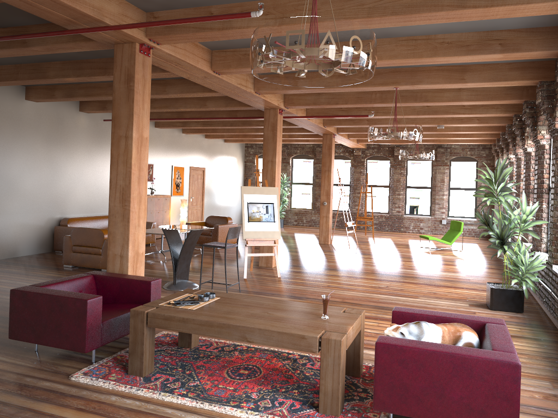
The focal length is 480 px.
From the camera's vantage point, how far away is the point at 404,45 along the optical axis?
18.5 feet

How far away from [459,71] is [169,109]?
19.3 feet

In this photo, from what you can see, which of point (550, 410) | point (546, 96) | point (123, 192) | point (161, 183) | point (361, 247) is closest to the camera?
point (550, 410)

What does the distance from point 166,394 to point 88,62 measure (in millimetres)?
5380

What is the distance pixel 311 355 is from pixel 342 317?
823 mm

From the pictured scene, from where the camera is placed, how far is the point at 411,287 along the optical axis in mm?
7957

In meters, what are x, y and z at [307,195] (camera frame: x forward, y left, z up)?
(18.90, -1.10, -0.33)

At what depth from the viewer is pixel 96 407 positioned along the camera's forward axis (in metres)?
3.37

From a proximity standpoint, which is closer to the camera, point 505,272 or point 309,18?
point 309,18

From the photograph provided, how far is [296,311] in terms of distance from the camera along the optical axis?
404 centimetres

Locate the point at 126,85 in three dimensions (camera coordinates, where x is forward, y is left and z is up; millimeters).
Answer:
(5216, 1646, 1093)

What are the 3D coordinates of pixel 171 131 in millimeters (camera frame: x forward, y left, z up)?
(14544, 3242, 1651)

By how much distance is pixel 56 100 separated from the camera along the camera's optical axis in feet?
31.5

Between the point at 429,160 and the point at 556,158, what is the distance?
5.13m

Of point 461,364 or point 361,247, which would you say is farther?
point 361,247

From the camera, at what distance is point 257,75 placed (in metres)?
3.23

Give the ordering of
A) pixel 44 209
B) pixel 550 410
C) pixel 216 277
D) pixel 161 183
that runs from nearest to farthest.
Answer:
pixel 550 410, pixel 216 277, pixel 44 209, pixel 161 183

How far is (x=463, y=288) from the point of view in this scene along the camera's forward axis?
8020 millimetres

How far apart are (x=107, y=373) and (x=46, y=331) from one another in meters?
0.69

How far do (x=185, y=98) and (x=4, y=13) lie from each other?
4827 mm

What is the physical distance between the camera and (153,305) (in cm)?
407

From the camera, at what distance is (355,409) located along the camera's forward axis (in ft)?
11.3
